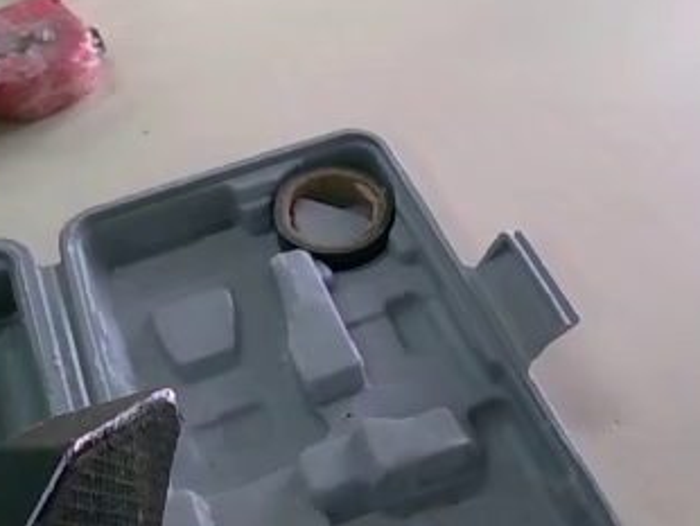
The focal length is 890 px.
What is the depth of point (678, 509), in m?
0.254
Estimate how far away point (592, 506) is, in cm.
24.0
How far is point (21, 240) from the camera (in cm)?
32.5
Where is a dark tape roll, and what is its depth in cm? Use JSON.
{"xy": [330, 211], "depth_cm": 31.3}
